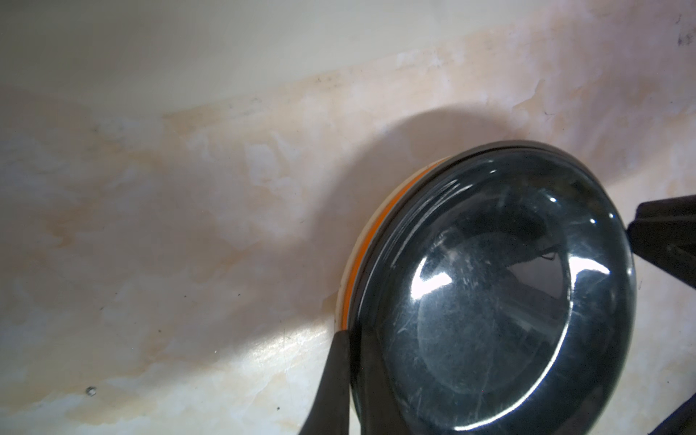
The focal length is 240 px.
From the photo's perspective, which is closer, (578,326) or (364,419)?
(364,419)

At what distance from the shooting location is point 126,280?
9.9cm

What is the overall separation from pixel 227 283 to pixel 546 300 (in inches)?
6.38

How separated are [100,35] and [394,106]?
0.120 meters

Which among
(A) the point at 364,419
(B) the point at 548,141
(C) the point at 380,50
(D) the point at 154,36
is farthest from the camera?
(B) the point at 548,141

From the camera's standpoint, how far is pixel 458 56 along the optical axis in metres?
0.131

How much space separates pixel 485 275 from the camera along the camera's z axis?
4.79 inches

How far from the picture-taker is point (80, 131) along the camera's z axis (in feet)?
0.298

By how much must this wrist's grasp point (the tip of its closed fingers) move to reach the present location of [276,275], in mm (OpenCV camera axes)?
(-35, -21, 21)

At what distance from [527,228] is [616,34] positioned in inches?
6.16

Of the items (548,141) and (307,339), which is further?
(548,141)

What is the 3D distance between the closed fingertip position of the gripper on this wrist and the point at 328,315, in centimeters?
3.1

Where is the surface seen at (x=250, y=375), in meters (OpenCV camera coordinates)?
(-0.048, 0.074, 0.116)

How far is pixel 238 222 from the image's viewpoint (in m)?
0.109

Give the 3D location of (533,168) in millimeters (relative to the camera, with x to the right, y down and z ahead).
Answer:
(83, -17, 110)

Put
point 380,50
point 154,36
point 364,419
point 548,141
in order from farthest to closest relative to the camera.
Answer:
point 548,141 → point 380,50 → point 154,36 → point 364,419

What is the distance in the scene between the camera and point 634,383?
0.657 ft

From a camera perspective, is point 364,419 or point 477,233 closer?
point 364,419

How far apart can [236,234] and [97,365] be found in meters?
0.072

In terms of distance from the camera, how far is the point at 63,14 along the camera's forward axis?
0.280 feet

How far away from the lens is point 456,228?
0.375 feet

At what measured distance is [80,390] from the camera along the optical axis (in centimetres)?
9.8

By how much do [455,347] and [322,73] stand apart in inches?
5.54

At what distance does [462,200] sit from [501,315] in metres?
0.065

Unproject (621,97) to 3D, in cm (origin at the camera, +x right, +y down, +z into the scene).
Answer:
(19.0, -7.3, 17.0)

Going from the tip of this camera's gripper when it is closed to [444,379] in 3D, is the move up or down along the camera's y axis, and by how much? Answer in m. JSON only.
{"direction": "down", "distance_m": 0.029}

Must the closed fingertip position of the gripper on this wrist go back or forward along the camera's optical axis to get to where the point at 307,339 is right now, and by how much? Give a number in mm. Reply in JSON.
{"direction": "forward", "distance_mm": 28}
